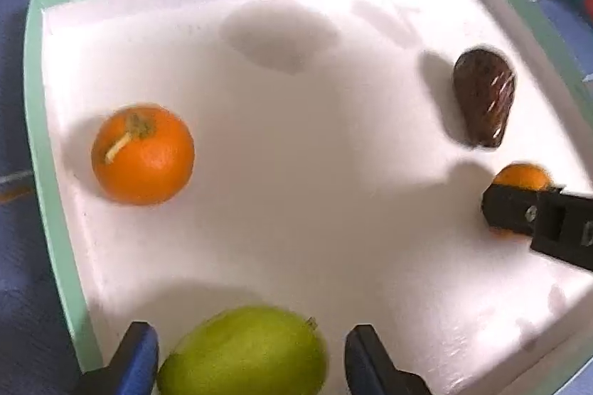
If we want the orange near (142, 150) and the green fruit near (249, 369) less likely to touch, which way should the orange near (142, 150) be nudged sideways in the picture, right or left?

Left.

A point one quarter of the way from the orange near (142, 150) toward the green fruit near (249, 369) lies on which side of the orange near (142, 150), right or left?

Right.

